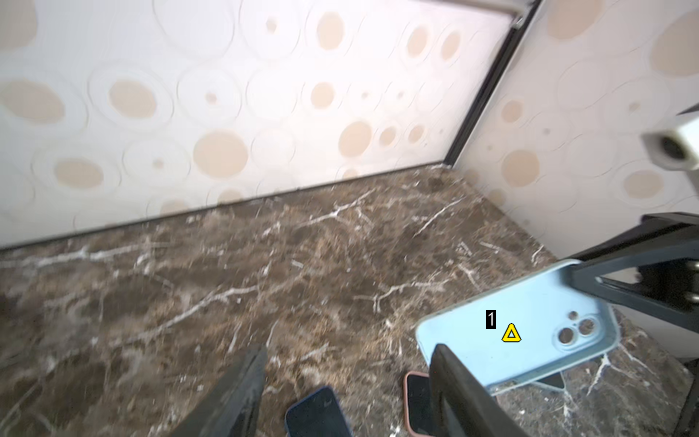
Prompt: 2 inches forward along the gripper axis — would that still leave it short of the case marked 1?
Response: Yes

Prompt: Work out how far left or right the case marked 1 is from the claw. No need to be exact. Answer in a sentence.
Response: The lateral move that lines the hand up with the case marked 1 is 6 inches to the right.

